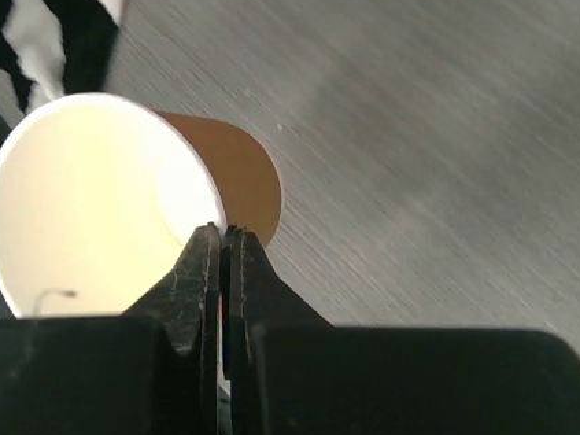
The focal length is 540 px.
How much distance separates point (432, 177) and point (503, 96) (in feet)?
0.198

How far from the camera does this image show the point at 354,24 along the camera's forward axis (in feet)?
1.101

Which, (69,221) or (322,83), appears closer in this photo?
(69,221)

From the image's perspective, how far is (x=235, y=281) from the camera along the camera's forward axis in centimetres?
10.3

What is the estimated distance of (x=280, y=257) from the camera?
374 mm

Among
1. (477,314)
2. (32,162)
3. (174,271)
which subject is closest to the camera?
(174,271)

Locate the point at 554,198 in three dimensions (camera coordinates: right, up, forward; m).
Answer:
(0.145, 0.011, 0.309)

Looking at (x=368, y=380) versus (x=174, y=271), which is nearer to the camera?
(x=368, y=380)

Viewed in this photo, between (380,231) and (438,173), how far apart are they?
5.0 centimetres

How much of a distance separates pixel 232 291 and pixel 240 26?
304 millimetres

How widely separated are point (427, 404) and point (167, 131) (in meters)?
0.125

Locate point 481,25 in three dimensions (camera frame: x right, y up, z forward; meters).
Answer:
(0.110, 0.110, 0.310)

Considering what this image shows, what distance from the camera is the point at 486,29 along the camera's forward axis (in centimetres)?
30.9

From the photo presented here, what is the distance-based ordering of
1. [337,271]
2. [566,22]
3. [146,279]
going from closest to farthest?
1. [146,279]
2. [566,22]
3. [337,271]

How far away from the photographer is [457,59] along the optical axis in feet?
1.041

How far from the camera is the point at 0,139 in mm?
468

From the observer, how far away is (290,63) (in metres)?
0.354

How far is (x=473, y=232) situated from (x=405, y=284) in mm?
52

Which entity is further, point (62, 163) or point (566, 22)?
point (566, 22)

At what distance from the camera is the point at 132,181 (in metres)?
0.198

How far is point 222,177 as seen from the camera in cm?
15.5

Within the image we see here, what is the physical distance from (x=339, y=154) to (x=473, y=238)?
9.5 centimetres

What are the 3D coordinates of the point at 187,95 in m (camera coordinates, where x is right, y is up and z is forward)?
(-0.076, 0.090, 0.386)
